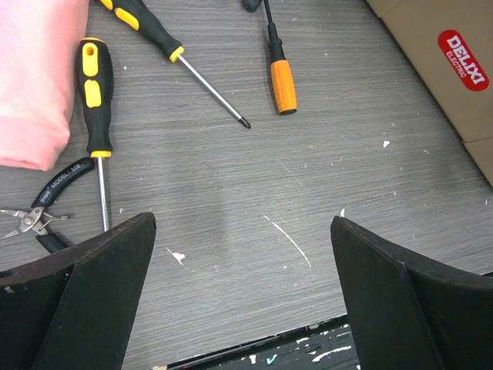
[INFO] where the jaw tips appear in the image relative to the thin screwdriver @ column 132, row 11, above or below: Below.
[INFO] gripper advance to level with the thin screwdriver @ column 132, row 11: 20.8 cm.
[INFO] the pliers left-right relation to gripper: Left.
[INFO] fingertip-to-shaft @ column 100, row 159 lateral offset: 12.7 cm to the left.
